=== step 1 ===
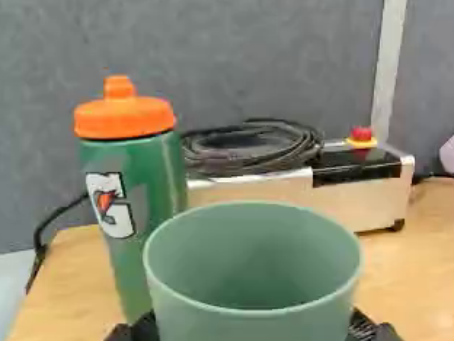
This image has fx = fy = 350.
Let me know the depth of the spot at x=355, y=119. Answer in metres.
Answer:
0.653 m.
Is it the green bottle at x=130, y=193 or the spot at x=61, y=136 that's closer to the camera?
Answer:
The green bottle at x=130, y=193.
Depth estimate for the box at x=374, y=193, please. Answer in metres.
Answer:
0.439 m.
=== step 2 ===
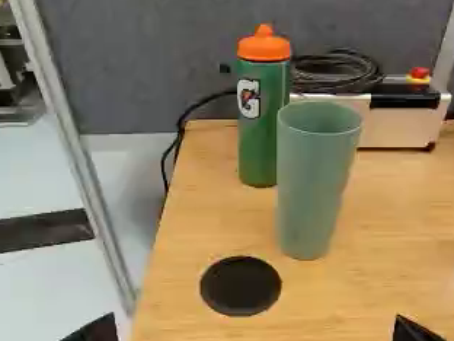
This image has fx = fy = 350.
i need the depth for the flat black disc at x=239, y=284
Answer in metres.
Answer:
0.384 m.
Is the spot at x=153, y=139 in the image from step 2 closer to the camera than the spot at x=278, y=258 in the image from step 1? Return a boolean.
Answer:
False
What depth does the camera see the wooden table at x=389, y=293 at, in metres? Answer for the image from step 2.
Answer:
0.362 m.
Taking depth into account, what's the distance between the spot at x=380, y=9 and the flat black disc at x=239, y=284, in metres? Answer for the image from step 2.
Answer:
0.661 m.
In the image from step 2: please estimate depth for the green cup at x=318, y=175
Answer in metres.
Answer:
0.350 m.
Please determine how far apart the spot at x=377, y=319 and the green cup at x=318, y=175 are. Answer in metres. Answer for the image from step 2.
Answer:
0.166 m.
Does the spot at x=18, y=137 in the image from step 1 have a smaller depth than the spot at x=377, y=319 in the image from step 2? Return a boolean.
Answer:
False
